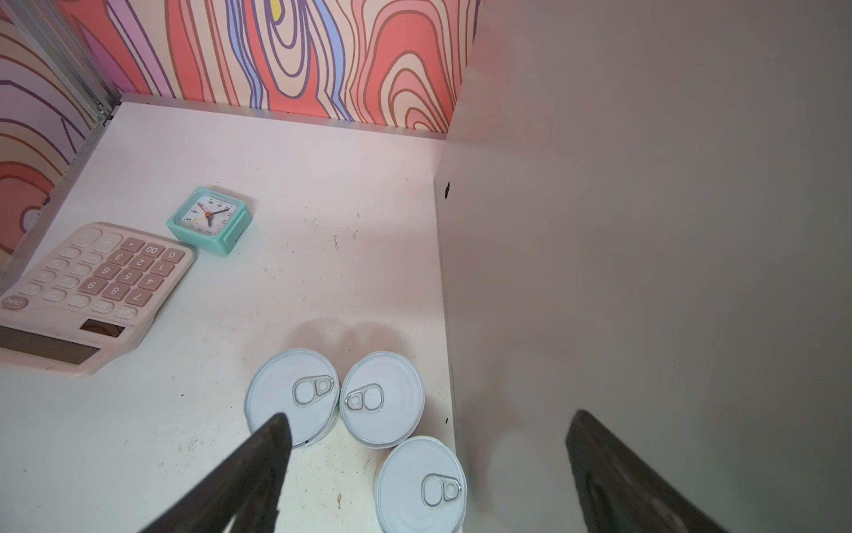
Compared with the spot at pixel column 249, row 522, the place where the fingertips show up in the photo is higher.
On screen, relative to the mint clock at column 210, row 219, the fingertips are lower.
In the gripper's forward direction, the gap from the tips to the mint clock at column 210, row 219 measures 0.27m.
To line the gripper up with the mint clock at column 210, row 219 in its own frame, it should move 0.25m to the left and 0.03m down.
